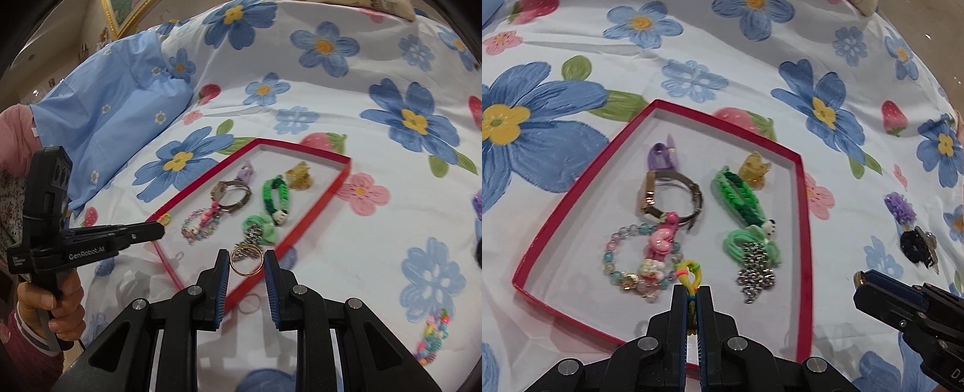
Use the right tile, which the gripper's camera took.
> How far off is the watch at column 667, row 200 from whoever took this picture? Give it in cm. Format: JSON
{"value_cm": 24.1}
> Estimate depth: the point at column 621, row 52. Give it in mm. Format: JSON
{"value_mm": 361}
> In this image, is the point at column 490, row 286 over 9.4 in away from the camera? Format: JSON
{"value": false}
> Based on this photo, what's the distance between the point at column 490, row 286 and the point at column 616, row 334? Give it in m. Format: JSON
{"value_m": 0.099}
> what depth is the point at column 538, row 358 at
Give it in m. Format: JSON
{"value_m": 0.093}
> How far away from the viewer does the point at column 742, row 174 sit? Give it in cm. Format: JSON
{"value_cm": 29.1}
